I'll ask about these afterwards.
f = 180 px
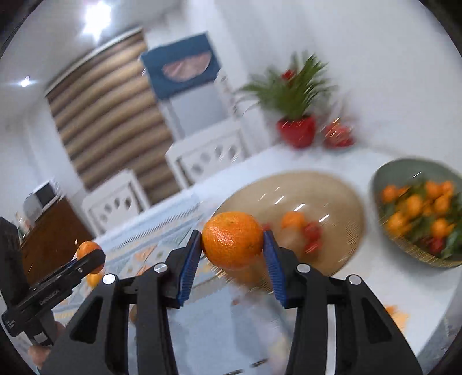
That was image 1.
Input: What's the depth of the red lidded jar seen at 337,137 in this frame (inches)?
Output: Roughly 18.4 inches.
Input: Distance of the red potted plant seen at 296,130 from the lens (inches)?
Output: That's 22.2 inches.
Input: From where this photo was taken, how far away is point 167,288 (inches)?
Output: Point 167,288 sits about 2.6 inches away.
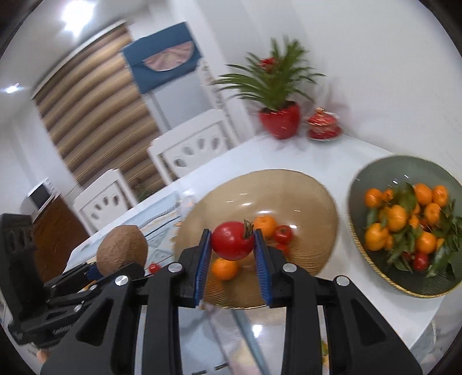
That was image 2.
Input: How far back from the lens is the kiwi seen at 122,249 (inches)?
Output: Roughly 4.7 inches from the viewpoint.
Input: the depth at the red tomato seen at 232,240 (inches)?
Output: I'd say 4.0 inches.
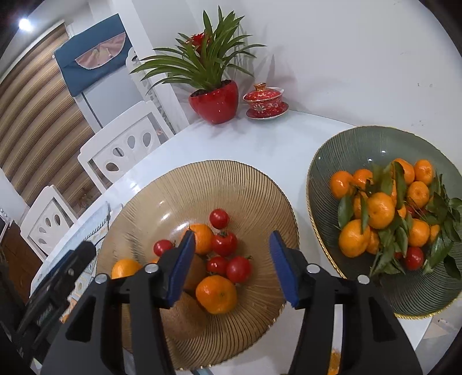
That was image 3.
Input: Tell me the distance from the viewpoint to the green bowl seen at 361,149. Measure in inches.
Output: Depth: 8.0 inches.
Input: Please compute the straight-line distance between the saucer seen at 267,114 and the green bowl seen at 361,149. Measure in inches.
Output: 10.6 inches
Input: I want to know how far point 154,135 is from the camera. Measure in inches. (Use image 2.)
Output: Roughly 65.2 inches.
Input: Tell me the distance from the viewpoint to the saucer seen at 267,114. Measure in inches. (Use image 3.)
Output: Depth: 16.4 inches.
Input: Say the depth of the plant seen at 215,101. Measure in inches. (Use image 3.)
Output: Depth: 17.7 inches.
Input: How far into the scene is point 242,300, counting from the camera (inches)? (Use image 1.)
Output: About 8.8 inches.
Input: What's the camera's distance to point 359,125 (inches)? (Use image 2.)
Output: Looks like 15.9 inches.
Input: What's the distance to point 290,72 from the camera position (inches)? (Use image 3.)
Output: Maybe 14.6 inches.
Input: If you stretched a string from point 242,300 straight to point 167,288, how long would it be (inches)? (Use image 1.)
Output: Estimated: 7.9 inches.
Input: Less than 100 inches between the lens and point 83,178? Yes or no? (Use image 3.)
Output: Yes
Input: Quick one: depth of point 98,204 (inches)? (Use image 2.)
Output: About 27.9 inches from the camera.
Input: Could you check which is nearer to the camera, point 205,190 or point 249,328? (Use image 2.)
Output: The closer one is point 249,328.
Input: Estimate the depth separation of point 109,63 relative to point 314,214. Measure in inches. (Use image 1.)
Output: by 34.1 inches
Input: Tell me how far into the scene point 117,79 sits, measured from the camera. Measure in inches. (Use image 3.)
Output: Point 117,79 sits about 28.6 inches away.
